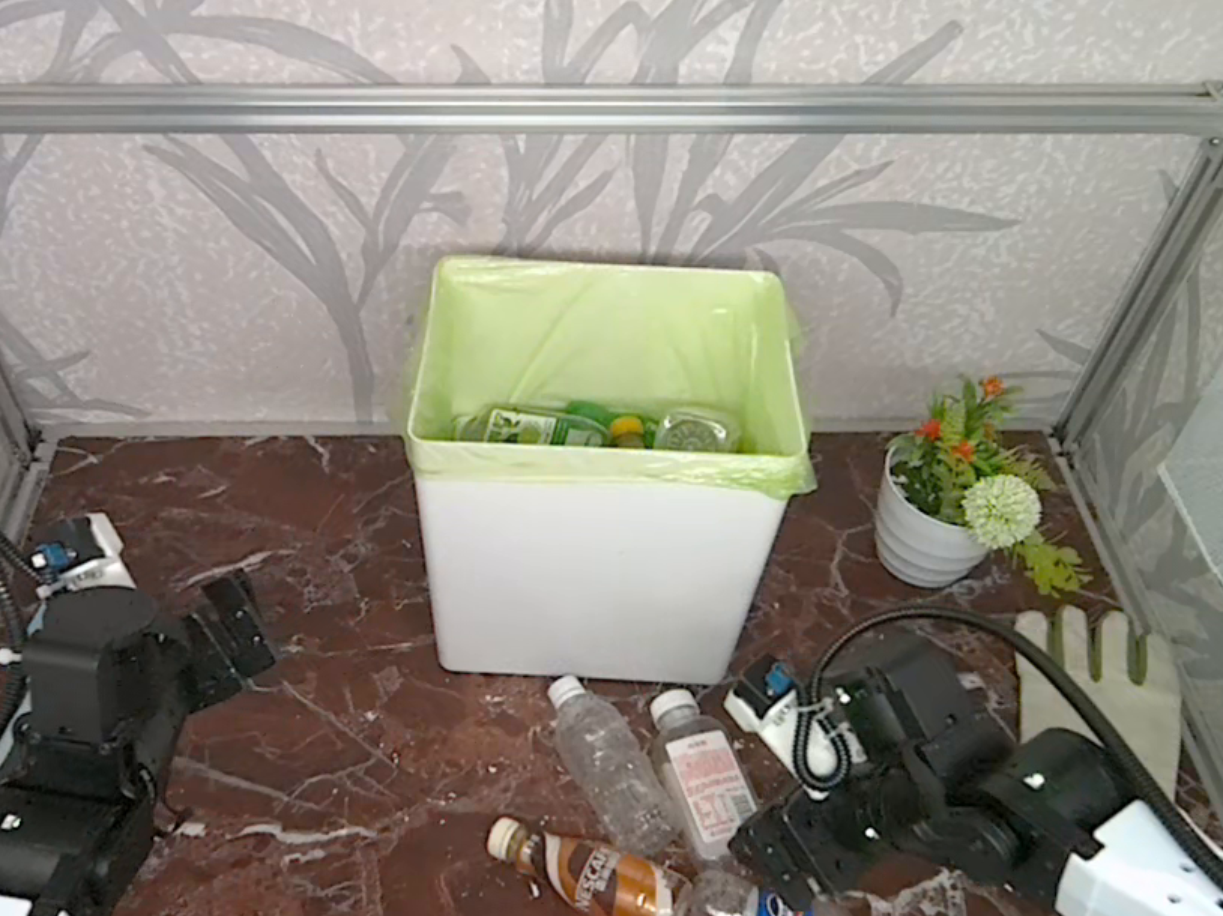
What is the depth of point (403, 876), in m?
0.913
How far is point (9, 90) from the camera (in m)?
0.966
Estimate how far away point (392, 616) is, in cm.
108.9
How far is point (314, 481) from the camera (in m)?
1.215
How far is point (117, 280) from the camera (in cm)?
113.4
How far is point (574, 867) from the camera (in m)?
0.867
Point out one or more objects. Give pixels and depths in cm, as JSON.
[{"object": "clear bottle white cap", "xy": [615, 777], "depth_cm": 95.5}, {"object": "potted plant white pot", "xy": [957, 491], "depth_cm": 100.5}]
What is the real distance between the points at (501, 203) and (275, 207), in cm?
21.9
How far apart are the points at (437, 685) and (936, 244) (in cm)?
66.5
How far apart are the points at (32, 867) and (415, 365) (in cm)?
46.2
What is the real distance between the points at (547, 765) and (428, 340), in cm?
38.6
